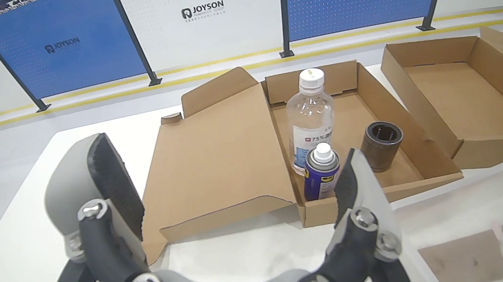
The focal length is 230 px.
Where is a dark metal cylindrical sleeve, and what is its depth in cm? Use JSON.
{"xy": [382, 136], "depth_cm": 35.9}
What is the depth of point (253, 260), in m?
0.323
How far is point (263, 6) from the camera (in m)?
2.148
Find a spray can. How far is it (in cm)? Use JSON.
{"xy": [322, 161], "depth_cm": 29.3}
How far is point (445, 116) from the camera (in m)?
0.428
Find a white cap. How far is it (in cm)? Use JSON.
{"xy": [313, 78], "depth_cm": 28.5}
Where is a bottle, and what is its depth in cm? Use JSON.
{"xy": [310, 108], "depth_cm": 30.6}
